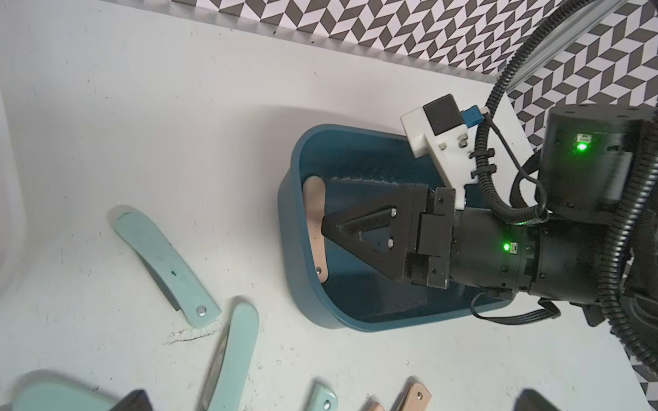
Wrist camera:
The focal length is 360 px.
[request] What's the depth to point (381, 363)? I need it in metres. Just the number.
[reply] 0.337
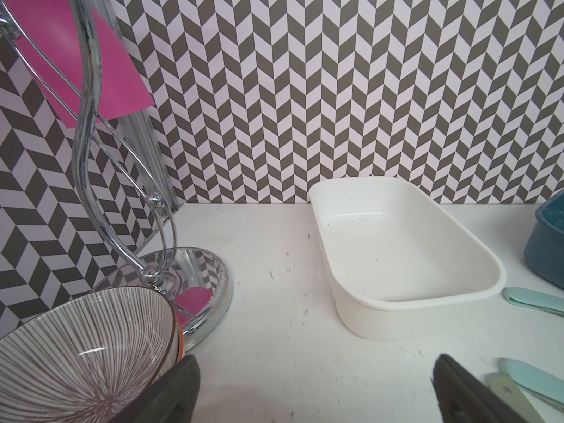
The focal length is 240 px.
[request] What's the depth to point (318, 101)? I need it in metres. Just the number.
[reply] 0.406
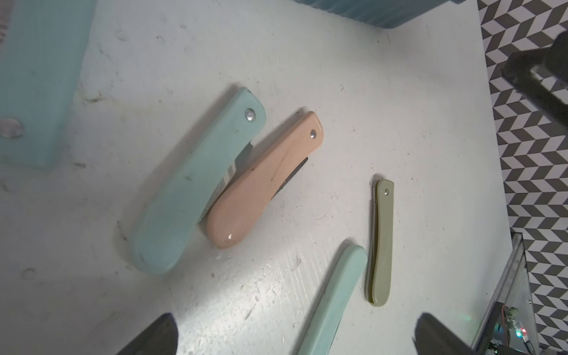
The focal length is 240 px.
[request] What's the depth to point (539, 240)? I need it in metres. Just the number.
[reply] 0.522
